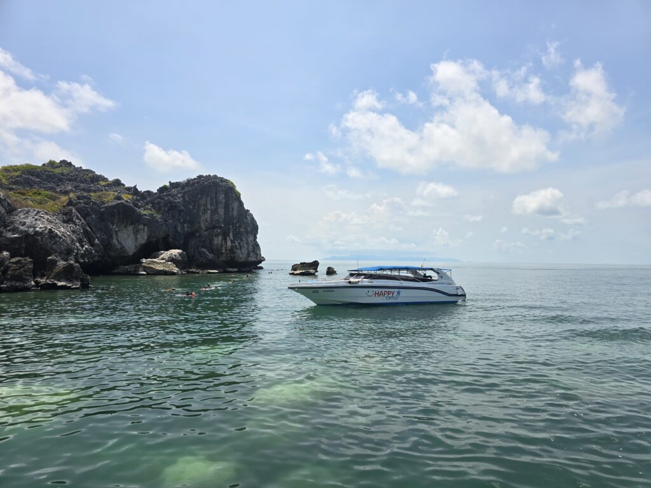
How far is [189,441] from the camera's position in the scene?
8.73 metres

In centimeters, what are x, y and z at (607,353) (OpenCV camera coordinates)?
(1531, 595, 1859)

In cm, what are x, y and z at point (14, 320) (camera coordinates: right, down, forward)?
(-2187, 539, 2411)

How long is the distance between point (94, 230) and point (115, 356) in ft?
226

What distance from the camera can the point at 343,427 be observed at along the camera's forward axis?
9578 mm

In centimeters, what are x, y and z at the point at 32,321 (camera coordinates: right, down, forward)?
(-2036, 542, 2381)

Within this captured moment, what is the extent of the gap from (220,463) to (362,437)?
3.59m

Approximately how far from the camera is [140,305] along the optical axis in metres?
32.5

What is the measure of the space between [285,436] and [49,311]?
28.4 m

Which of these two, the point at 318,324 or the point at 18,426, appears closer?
the point at 18,426

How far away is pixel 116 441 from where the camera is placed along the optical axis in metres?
8.71

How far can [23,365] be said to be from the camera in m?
14.7

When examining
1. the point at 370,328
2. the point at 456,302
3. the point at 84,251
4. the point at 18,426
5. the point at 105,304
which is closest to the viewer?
the point at 18,426

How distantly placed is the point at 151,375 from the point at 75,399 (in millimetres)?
2844

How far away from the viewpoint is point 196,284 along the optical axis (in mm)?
56656

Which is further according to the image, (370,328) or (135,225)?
(135,225)

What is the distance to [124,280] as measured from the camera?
5975cm

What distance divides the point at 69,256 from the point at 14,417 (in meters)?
53.3

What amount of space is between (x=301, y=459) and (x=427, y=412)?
180 inches

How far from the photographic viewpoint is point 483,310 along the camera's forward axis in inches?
1364

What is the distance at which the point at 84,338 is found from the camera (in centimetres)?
1942

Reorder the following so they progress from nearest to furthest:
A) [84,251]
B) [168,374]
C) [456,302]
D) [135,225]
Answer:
1. [168,374]
2. [456,302]
3. [84,251]
4. [135,225]

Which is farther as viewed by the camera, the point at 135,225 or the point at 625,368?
the point at 135,225
